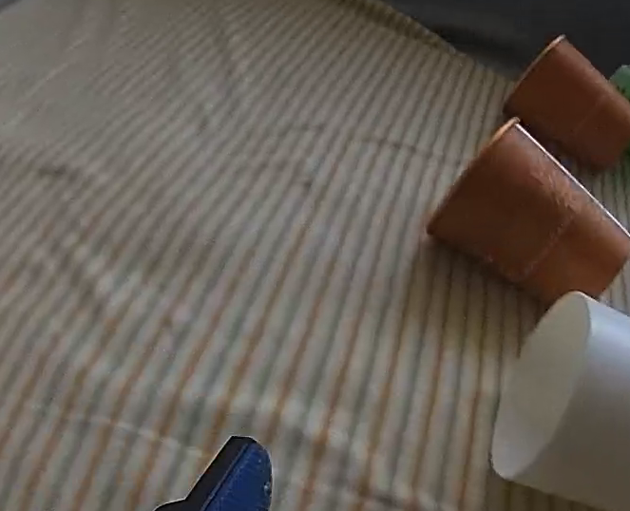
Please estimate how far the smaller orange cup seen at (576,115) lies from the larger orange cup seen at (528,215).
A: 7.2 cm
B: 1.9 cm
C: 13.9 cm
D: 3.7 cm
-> C
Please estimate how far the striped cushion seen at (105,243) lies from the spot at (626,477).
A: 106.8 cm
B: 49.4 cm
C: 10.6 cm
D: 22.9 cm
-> D
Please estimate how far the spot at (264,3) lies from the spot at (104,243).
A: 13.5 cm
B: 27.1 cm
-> B
